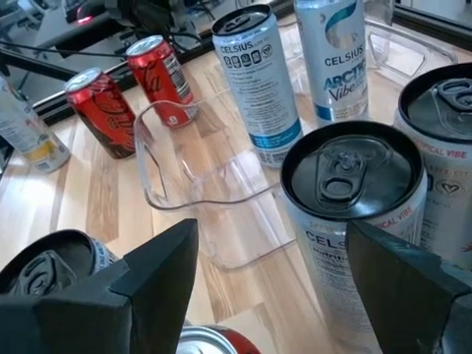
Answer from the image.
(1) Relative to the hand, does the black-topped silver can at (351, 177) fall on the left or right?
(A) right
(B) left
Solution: A
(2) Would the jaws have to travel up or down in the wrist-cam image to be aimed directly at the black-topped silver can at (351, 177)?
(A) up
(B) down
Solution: A
